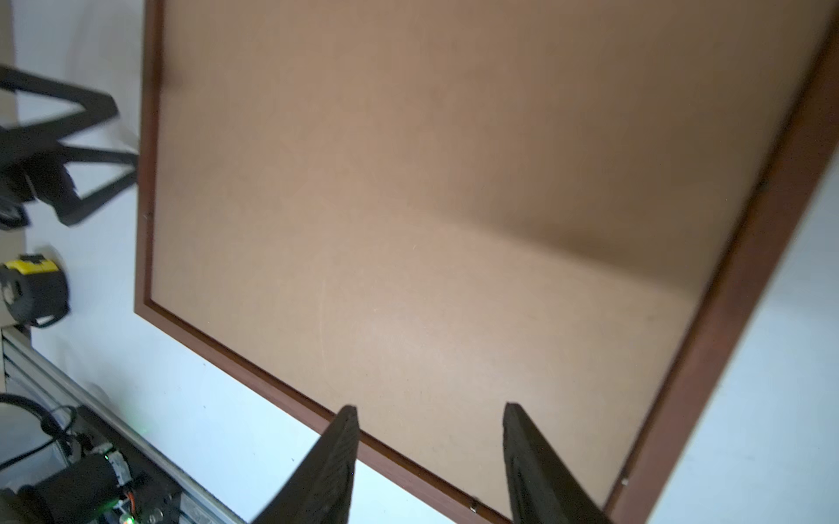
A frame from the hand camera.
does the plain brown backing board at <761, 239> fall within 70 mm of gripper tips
No.

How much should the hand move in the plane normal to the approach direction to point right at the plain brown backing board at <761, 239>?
Right 150 mm, up 35 mm.

